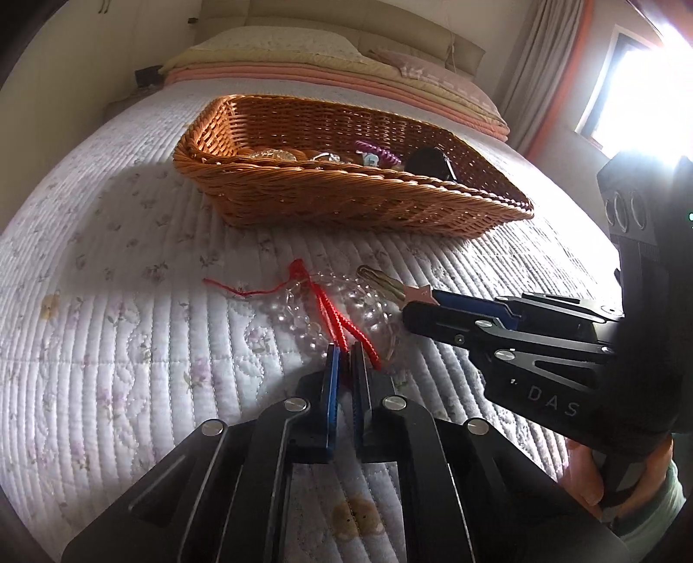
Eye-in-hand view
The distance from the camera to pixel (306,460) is 6.8 cm.
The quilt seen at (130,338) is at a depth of 10.2 cm.
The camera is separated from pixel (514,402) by 7.5 cm.
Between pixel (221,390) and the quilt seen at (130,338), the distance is 5.9 cm.
